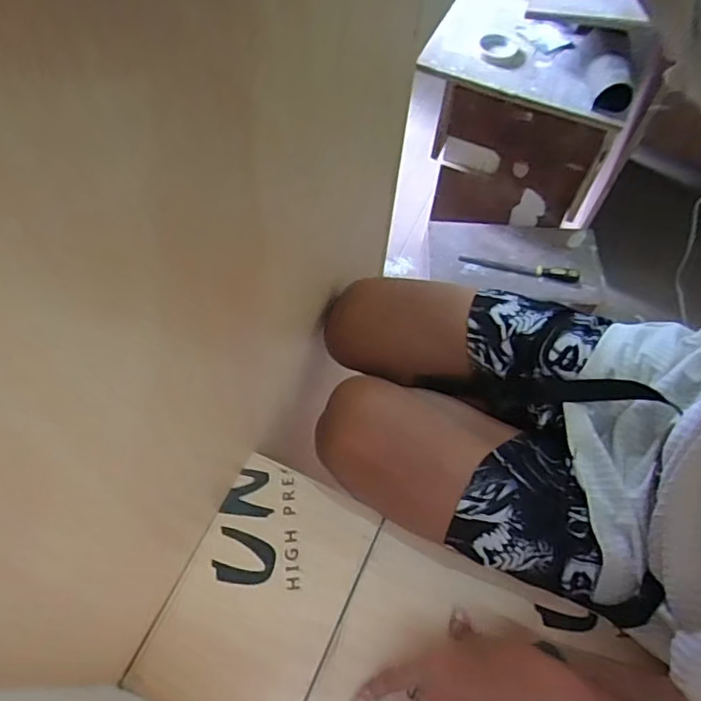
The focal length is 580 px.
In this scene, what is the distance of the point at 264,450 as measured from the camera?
62.8 cm

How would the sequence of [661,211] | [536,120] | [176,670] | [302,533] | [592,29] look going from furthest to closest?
1. [661,211]
2. [536,120]
3. [592,29]
4. [302,533]
5. [176,670]

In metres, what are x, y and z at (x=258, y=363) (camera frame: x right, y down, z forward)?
(-0.100, 0.014, 0.631)

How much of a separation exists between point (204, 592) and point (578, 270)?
120.8cm

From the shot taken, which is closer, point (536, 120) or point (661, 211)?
point (536, 120)

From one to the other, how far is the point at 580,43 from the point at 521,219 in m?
0.436

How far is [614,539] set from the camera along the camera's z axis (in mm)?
514

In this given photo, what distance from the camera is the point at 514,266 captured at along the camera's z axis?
143.3cm

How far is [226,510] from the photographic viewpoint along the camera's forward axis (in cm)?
56.4

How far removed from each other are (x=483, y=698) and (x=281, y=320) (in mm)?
405

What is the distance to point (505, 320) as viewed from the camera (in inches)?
22.27

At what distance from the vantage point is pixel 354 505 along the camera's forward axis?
57.2cm

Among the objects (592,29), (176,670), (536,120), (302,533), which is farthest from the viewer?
(536,120)

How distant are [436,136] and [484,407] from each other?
99.4cm

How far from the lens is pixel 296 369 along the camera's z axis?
2.182ft

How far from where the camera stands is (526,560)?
0.506 meters

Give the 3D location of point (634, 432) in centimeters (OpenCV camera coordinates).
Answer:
(27.2, 7.8, 55.2)

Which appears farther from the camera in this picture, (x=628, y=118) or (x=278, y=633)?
(x=628, y=118)

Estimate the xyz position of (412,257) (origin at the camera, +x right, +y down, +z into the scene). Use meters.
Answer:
(0.188, -0.282, 1.742)

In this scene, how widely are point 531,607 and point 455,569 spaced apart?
2.90 inches

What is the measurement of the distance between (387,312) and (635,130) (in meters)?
1.001

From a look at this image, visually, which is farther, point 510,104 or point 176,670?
point 510,104

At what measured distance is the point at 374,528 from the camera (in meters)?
0.560
